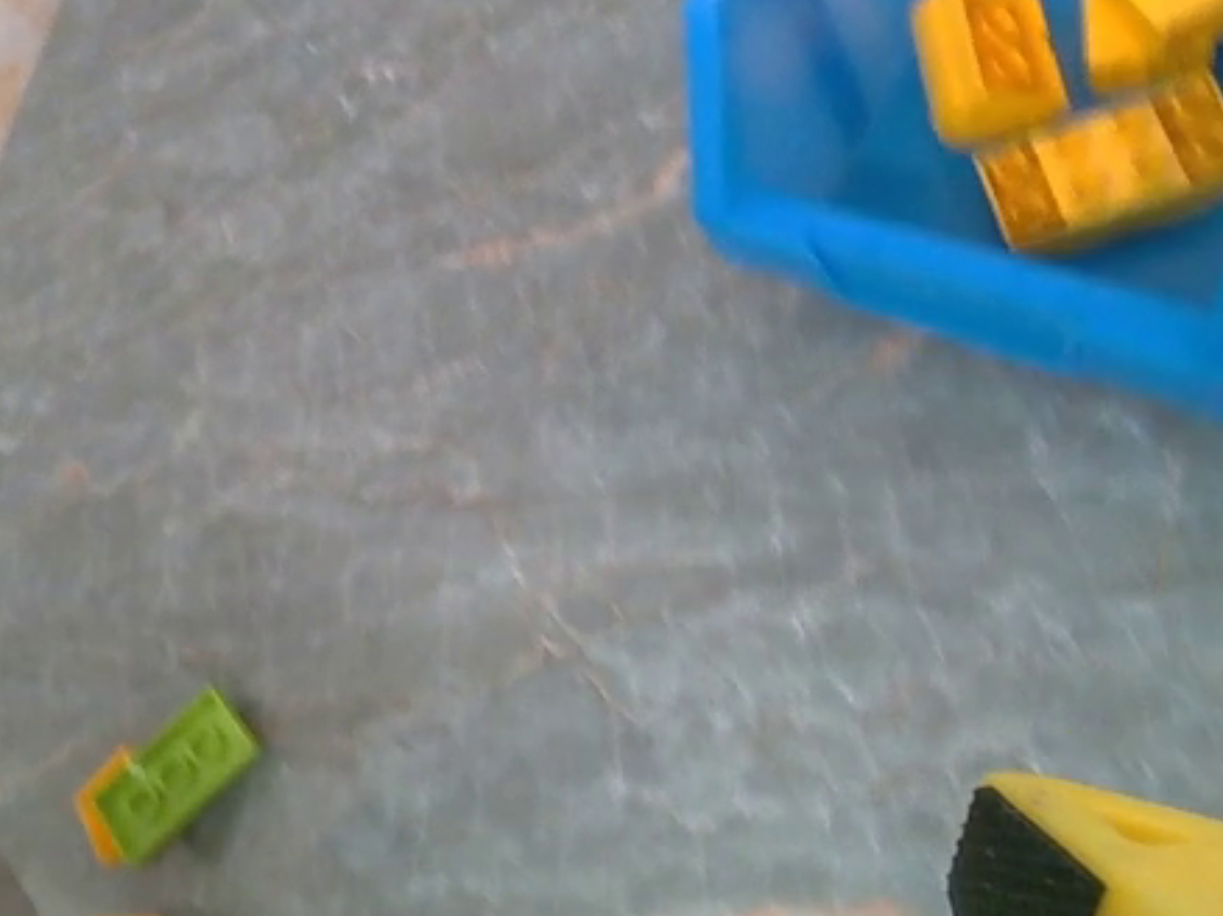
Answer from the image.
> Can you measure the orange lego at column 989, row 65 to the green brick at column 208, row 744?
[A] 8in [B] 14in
[B]
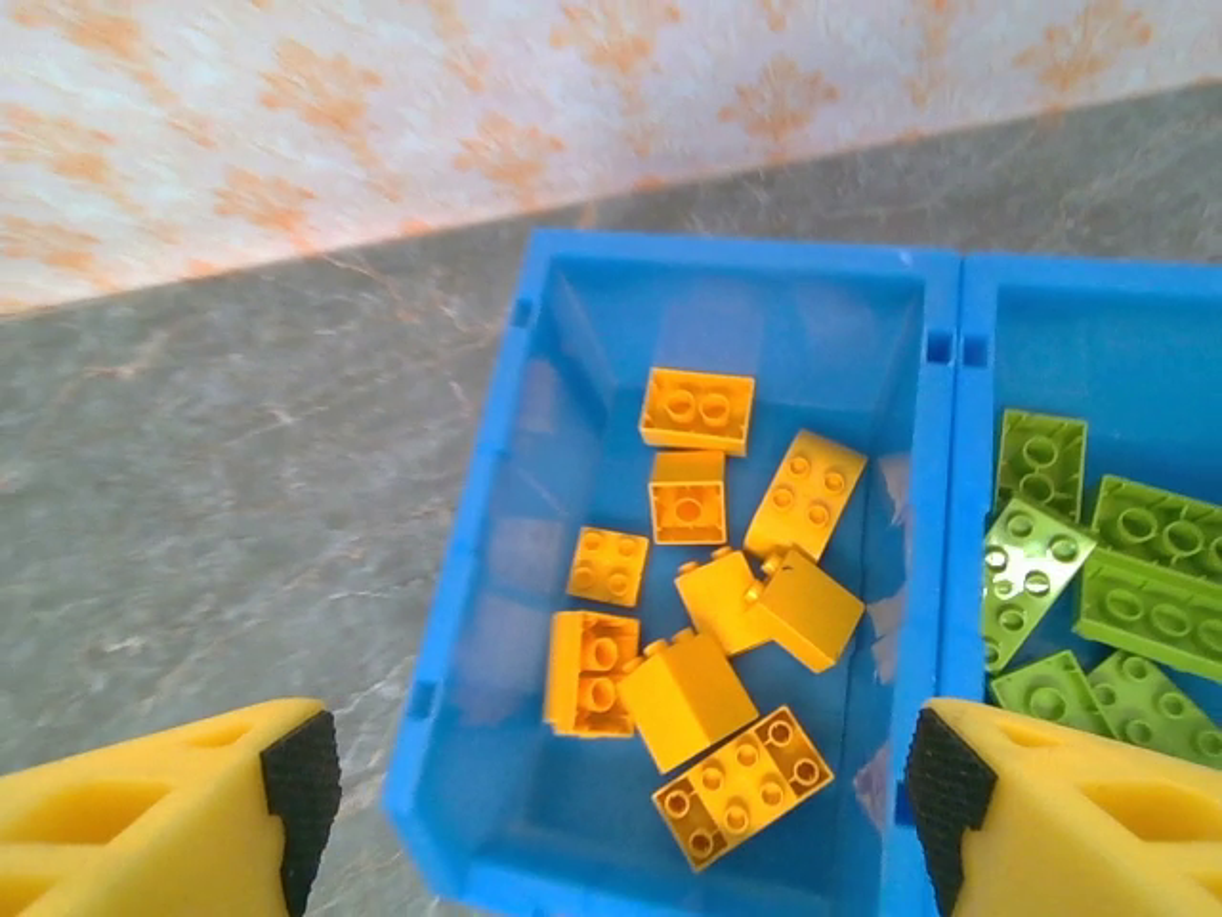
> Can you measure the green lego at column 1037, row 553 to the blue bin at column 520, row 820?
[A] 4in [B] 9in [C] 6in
[B]
